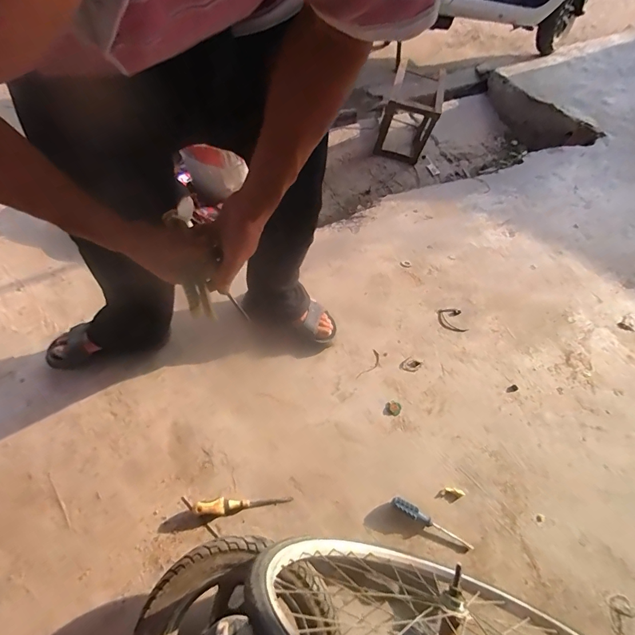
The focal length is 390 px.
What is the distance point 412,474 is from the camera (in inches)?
36.56

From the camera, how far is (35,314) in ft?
3.864

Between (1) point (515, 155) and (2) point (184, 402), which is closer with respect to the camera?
(2) point (184, 402)

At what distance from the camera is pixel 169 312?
3.448 feet

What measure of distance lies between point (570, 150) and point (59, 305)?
2092mm

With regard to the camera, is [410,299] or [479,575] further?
[410,299]

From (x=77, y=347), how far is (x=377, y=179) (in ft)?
4.542

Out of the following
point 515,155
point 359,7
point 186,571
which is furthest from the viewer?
point 515,155

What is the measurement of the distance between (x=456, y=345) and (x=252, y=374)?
1.921 feet

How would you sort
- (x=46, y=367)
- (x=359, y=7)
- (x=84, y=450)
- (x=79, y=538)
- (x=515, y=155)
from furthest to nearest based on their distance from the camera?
(x=515, y=155) → (x=46, y=367) → (x=84, y=450) → (x=79, y=538) → (x=359, y=7)

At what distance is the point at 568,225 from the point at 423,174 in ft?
2.263

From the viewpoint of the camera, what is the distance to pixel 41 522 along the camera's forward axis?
0.830 meters

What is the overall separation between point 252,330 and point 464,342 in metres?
0.606

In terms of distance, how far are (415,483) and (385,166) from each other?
1.448 meters

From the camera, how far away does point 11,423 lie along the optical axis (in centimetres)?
94.6

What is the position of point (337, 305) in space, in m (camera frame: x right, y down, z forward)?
(0.061, -0.037, 1.153)

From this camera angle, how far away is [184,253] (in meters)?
0.577

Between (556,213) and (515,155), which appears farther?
(515,155)

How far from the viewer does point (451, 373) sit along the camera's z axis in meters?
1.068

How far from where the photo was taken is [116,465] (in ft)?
2.928

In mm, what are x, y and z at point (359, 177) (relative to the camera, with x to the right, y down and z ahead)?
(192, -642, 1764)

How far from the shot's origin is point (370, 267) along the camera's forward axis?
124.5cm

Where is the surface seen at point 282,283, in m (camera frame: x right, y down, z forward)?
(-0.097, -0.094, 1.064)
